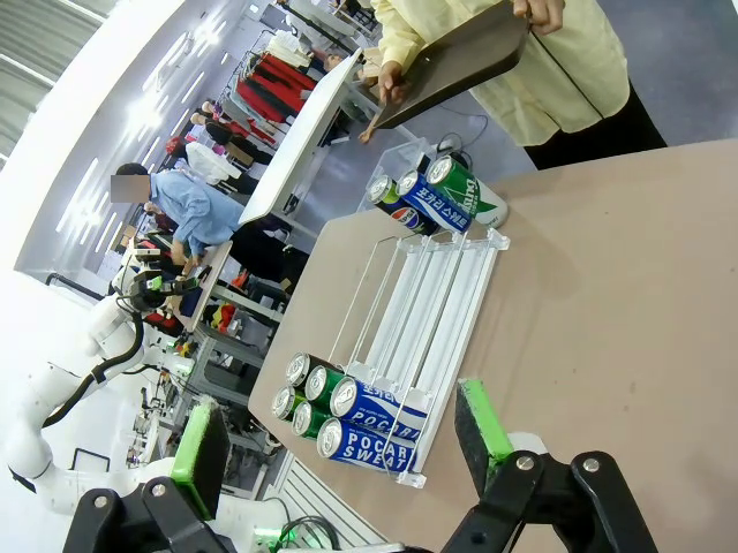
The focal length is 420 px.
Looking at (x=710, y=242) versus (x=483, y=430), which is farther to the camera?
(x=710, y=242)

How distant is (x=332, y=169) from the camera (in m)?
4.154

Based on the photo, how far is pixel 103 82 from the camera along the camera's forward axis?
3.202 metres

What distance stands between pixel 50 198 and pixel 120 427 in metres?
2.473

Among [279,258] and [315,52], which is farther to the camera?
[315,52]

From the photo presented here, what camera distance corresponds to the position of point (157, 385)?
8.883 feet

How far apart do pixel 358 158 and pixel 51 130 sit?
119.51 inches

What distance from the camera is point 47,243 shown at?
3322mm

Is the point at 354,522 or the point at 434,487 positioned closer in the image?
the point at 434,487

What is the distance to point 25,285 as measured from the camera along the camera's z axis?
9.062 feet

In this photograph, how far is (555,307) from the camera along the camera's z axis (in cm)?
48.5

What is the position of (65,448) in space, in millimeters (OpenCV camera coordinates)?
(-2054, 1099, 2157)

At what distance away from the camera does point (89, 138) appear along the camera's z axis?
3.359 m

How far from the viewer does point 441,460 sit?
0.523m

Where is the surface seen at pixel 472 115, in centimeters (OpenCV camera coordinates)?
(66.1, -109.6, 250.3)

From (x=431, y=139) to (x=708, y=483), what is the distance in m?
2.826

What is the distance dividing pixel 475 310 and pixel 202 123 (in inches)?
163.62

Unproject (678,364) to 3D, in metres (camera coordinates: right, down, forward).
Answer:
(0.304, 0.077, 0.330)

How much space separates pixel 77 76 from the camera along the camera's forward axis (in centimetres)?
304.8

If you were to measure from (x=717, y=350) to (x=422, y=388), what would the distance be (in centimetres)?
40.6

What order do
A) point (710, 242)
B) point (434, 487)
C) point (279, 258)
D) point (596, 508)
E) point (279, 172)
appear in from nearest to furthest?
point (596, 508) < point (710, 242) < point (434, 487) < point (279, 172) < point (279, 258)

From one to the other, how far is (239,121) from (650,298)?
14.440ft

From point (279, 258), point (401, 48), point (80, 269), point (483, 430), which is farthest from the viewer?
point (80, 269)
